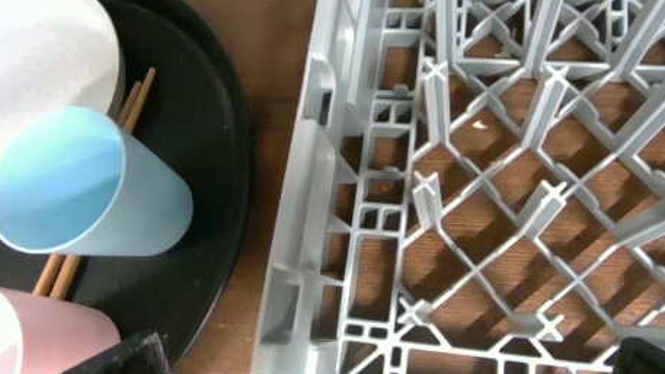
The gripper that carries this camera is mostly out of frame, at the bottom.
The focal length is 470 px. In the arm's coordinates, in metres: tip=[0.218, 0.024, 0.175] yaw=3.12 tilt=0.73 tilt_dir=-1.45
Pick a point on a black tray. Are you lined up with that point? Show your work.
Black tray: pixel (156, 291)
Where the gripper would land if lowered vertically: (427, 341)
Offset right in the picture ≈ -0.173 m
Offset up in the picture ≈ 0.027 m
Picture right, in the arm's axes = (cos(yaw), sin(yaw)) = (cos(3.12), sin(3.12)) = (-1.000, 0.022)
Picture up, in the arm's axes = (-sin(yaw), cos(yaw)) = (-0.022, -1.000)
Move = offset right × picture right + offset up × picture up = -0.173 × (-1.000, 0.022) + 0.027 × (-0.022, -1.000) = (0.172, -0.031) m
Goal = tip + move = (0.218, 0.024) + (0.172, -0.031) = (0.390, -0.007) m
Length of the move = √(0.172² + (-0.031)²) = 0.175 m
Lined up (within 0.02 m)? 0.175 ≥ 0.02, so no
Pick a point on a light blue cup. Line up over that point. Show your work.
Light blue cup: pixel (89, 197)
Where the gripper would land if lowered vertically: (427, 341)
Offset right in the picture ≈ -0.201 m
Offset up in the picture ≈ 0.080 m
Picture right, in the arm's axes = (cos(yaw), sin(yaw)) = (cos(3.12), sin(3.12)) = (-1.000, 0.022)
Picture up, in the arm's axes = (-sin(yaw), cos(yaw)) = (-0.022, -1.000)
Move = offset right × picture right + offset up × picture up = -0.201 × (-1.000, 0.022) + 0.080 × (-0.022, -1.000) = (0.199, -0.084) m
Goal = tip + move = (0.218, 0.024) + (0.199, -0.084) = (0.417, -0.060) m
Length of the move = √(0.199² + (-0.084)²) = 0.216 m
Lined up already (within 0.02 m)? 0.216 ≥ 0.02, so no
